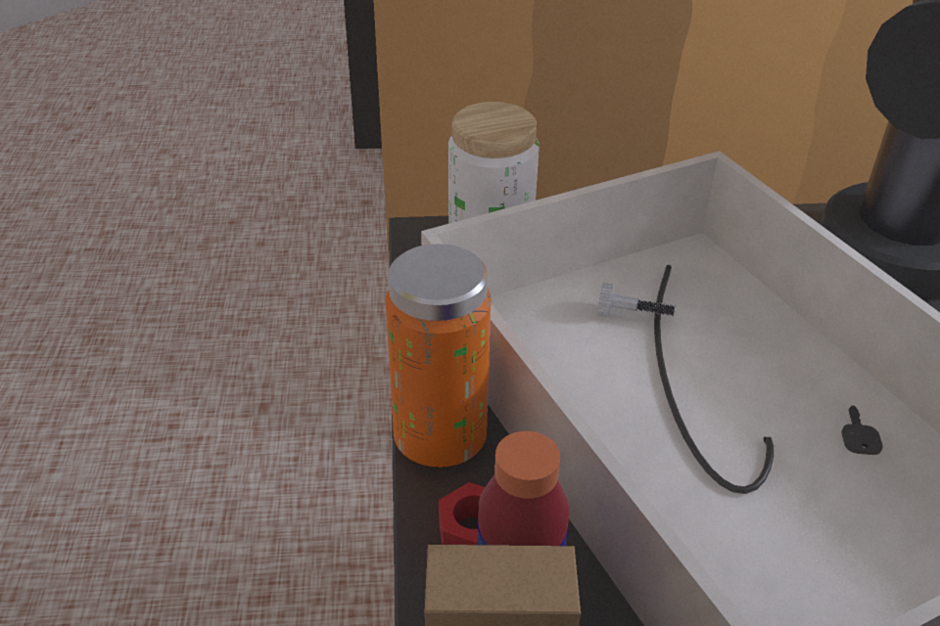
Let me know the depth of the jar at pixel [492, 159]. Use meters.
Answer: 0.68 meters
Let me know the depth of the key at pixel [861, 435]. Use meters.
Answer: 0.60 meters
Let me know the depth of the bolt at pixel [629, 302]. Use meters.
Answer: 0.69 meters
Let me know the depth of the spot at [733, 86]. Use meters.
Answer: 1.10 meters
Let me know the depth of the spot at [272, 575]. Use meters.
Answer: 1.31 meters
Let me know the depth of the spot at [817, 336]. Use meters.
Answer: 0.68 meters
Report the depth value at the spot at [42, 183]. Use meters.
Answer: 2.08 meters
Could you check if the spot at [157, 64] is closer to the camera than 4 meters? Write 1 for yes and 0 for no.
Answer: 1
